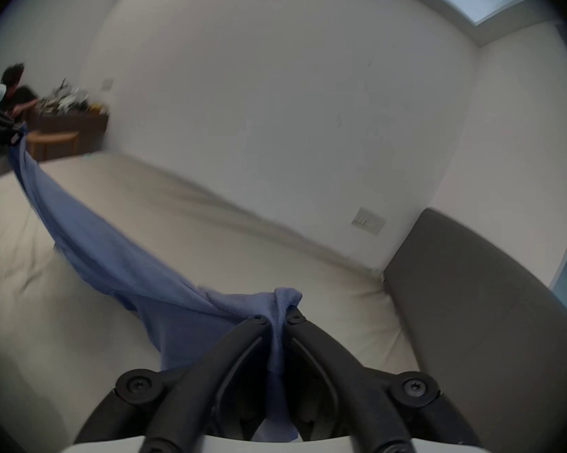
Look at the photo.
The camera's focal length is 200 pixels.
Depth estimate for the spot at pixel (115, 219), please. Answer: About 20.6 inches
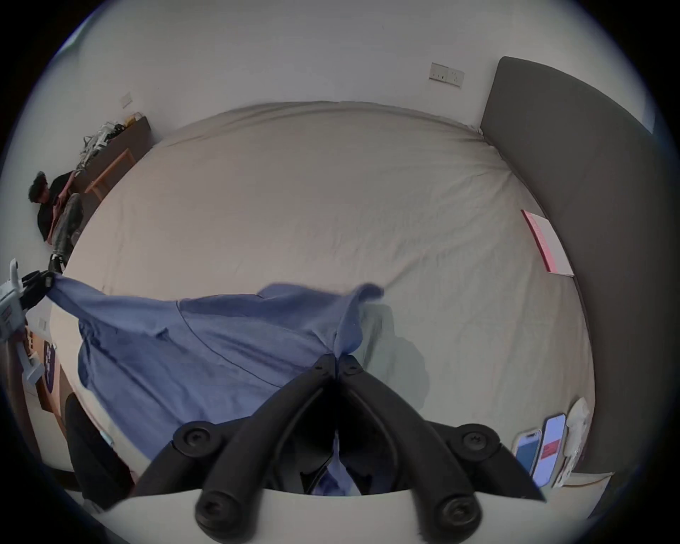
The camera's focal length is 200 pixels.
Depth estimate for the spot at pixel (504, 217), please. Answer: About 15.1 inches
